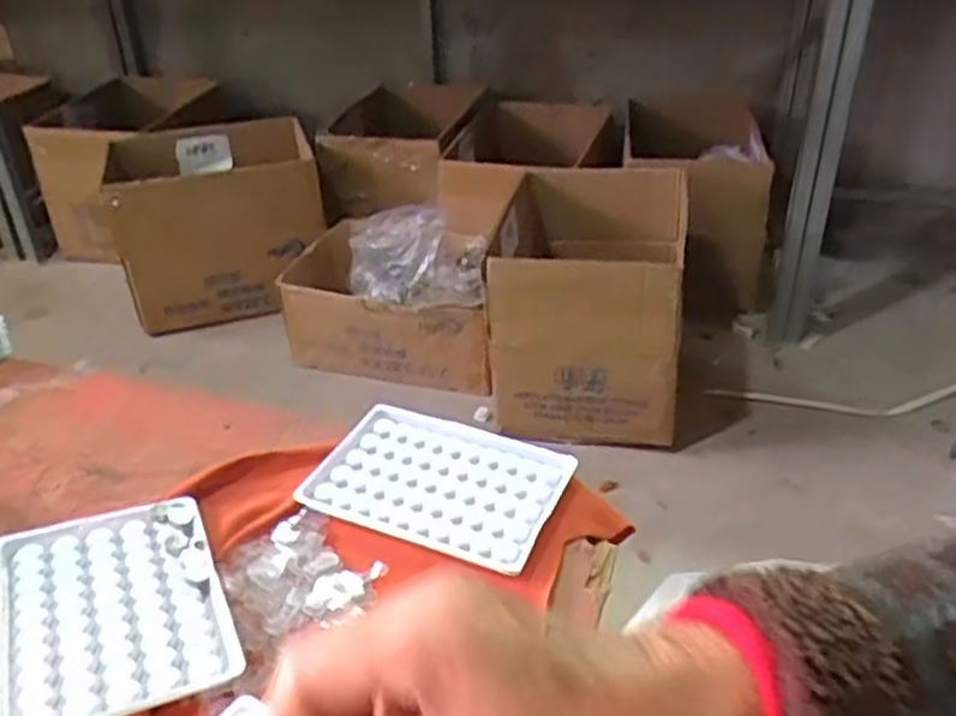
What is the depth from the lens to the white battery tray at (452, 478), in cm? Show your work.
Edges: (335, 447), (549, 518)
True size across the view ≈ 12.4 cm
Apparent size = √((549 - 335)² + (518 - 447)²) = 225 px
Focal length ≈ 850 px
Distance from the camera = focal length · true size / apparent size = 850 · 12.4 / 225 = 46.8 cm
